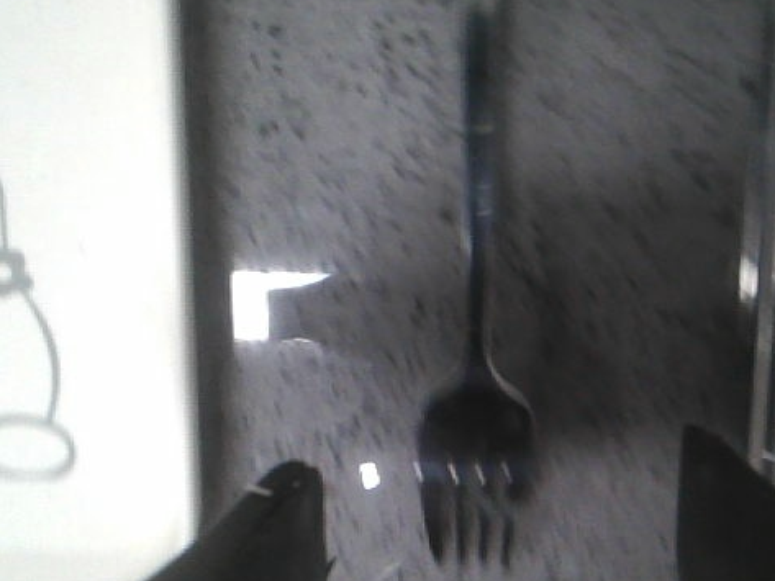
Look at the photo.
Operator: Distance of the fork @ (475, 427) from the gripper fingertips? Round it.
Robot: The fork @ (475, 427) is 2 inches away.
